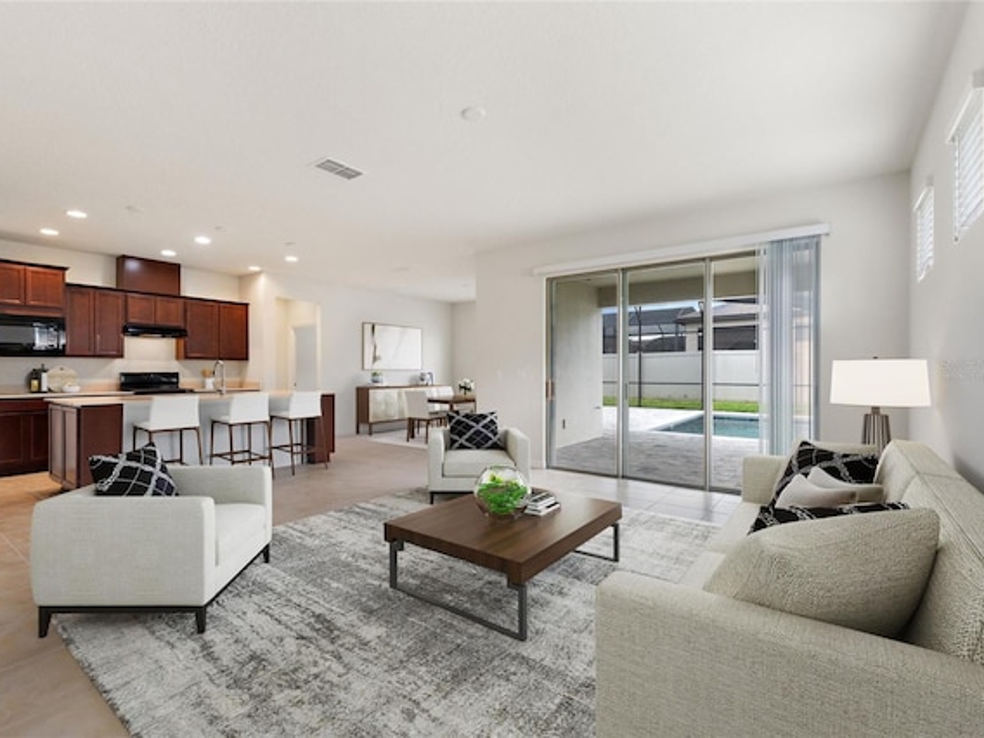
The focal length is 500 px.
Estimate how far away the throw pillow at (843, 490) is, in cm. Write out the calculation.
Endpoints: (809, 486), (882, 487)
True span: about 30.4 cm
Span in pixels = sqrt((882 - 809)^2 + (487 - 486)^2) = 73 px
Distance = focal length * true span / span in pixels = 500 * 30.4 / 73 = 208.2 cm
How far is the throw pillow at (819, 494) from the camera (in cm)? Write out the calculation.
Endpoints: (777, 496), (856, 495)
True span: about 30.0 cm
Span in pixels = sqrt((856 - 777)^2 + (496 - 495)^2) = 79 px
Distance = focal length * true span / span in pixels = 500 * 30.0 / 79 = 189.9 cm
